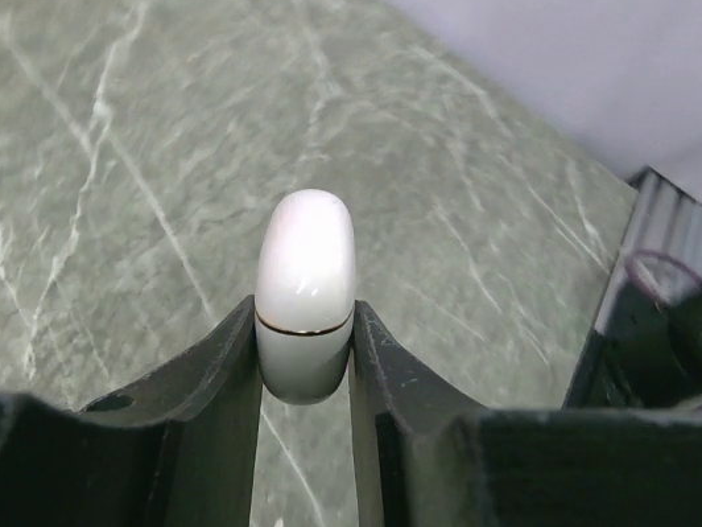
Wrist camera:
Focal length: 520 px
how far away is the spot at pixel (601, 1) from the camera in this shot
A rough figure will do.
=> 539 millimetres
I want the one farther from the camera, the spot at pixel (271, 266) or the spot at pixel (409, 57).
=> The spot at pixel (409, 57)
How far away does the spot at pixel (467, 311) sit from the point where this was shot? A rough figure will do.
=> 428 millimetres
Find the difference in distance from the camera, the spot at pixel (176, 255) versus the spot at pixel (335, 326). A rough figure will do.
=> 249 millimetres
